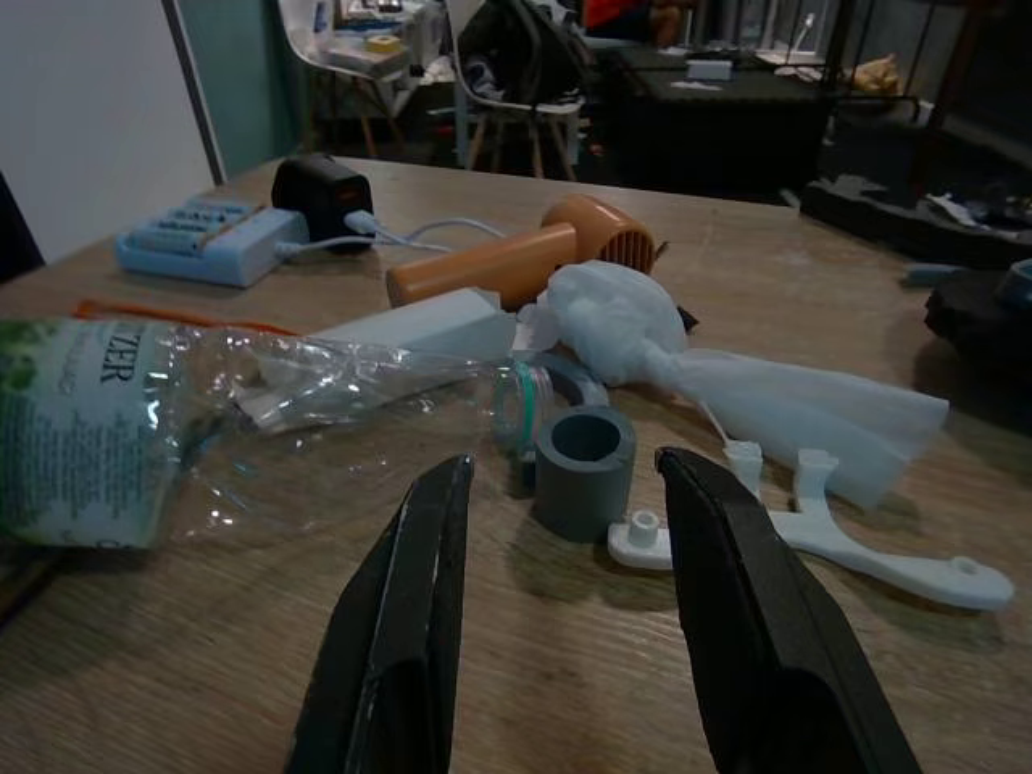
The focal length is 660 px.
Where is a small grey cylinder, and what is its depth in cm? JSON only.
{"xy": [586, 447], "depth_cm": 20.0}
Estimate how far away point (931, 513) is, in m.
0.201
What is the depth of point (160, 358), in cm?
16.6
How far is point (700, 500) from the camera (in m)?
0.089
